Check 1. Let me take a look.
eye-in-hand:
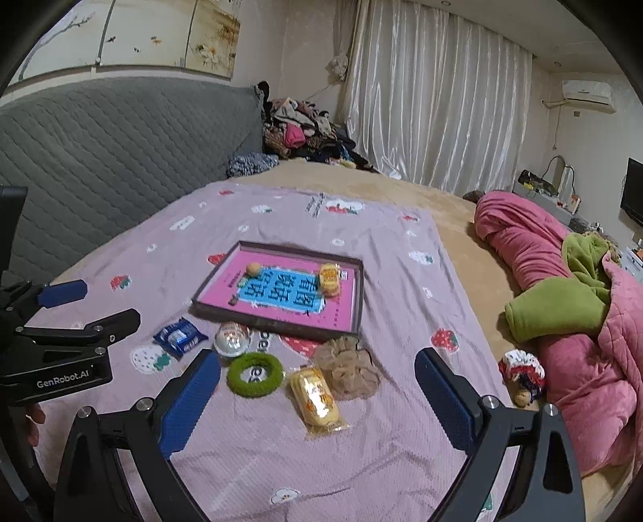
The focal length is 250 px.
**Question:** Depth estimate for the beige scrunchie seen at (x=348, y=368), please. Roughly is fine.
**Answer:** 312 millimeters

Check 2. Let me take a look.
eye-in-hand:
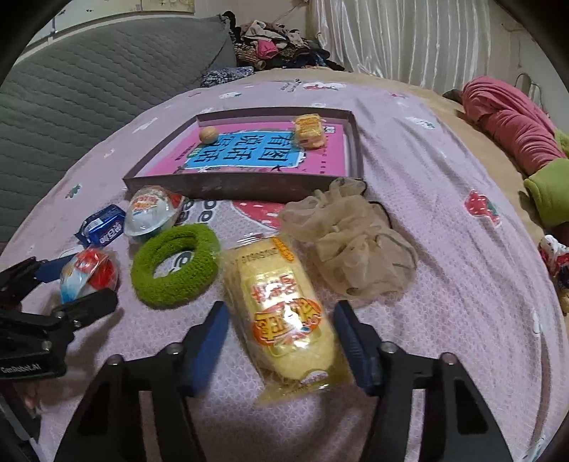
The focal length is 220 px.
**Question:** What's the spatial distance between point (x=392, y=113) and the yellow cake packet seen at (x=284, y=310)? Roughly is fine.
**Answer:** 490 millimeters

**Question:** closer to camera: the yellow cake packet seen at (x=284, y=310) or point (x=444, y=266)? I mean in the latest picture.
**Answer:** The yellow cake packet seen at (x=284, y=310)

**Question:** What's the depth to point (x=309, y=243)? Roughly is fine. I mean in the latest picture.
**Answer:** 127 millimeters

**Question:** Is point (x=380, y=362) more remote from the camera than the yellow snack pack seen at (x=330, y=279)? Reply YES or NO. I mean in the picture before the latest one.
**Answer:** NO

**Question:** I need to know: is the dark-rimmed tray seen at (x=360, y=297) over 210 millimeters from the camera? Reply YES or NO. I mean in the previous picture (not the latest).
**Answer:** YES

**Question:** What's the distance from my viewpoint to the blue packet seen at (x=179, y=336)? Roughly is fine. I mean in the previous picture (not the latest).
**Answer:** 341 millimeters

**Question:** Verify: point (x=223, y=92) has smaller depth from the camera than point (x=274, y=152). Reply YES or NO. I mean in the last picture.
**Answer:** NO

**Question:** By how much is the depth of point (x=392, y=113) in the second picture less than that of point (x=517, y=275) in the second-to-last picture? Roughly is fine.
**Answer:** 217 millimeters

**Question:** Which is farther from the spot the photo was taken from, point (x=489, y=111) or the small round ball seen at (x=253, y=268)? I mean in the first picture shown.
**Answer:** Point (x=489, y=111)

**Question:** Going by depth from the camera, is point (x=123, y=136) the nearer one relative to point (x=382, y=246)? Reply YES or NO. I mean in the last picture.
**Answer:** NO

